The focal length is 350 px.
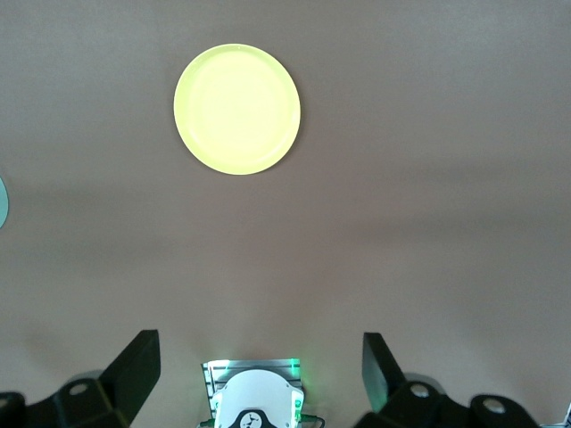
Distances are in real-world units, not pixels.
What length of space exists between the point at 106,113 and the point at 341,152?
364 millimetres

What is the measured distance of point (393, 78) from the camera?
1.652 feet

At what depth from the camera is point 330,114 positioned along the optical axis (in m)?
0.521

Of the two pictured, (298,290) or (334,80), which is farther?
(298,290)

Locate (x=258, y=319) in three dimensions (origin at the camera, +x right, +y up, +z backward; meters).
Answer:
(-0.056, -0.196, -0.650)

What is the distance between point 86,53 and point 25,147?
0.602ft

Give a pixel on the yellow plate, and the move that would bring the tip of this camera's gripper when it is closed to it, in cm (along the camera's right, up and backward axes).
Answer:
(238, 109), offset (-6.3, 21.9, -35.3)

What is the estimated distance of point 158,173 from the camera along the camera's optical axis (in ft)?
1.815

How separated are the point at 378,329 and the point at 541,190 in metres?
0.368

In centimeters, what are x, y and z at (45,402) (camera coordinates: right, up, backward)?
(-7.6, -5.8, -10.7)

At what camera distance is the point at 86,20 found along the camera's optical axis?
478 millimetres

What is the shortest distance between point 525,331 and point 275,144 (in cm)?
59.6

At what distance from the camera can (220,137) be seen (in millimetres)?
531

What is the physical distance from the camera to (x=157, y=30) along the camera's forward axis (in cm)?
48.2

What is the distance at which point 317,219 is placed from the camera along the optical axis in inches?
22.85

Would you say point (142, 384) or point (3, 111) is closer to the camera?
point (142, 384)

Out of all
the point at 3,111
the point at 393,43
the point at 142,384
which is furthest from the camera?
the point at 3,111

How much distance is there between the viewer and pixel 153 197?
56.7 cm

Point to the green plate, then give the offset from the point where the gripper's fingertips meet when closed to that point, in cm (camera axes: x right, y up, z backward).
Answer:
[3, 201], offset (-46.0, 8.3, -40.2)
